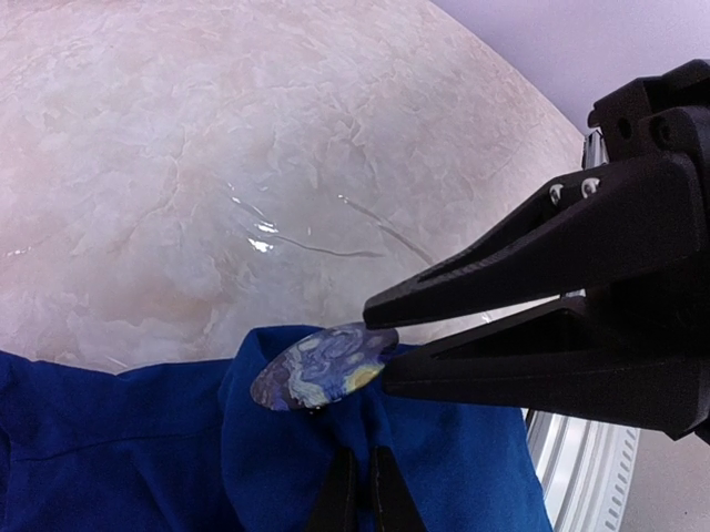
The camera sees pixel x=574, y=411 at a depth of 0.073 m.
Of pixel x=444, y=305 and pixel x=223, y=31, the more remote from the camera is pixel x=223, y=31.
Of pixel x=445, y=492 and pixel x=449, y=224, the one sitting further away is pixel x=449, y=224.
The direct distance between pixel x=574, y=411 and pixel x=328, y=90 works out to 0.279 m.
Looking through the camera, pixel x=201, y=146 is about 0.213 m away.
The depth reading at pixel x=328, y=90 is 0.284 m.
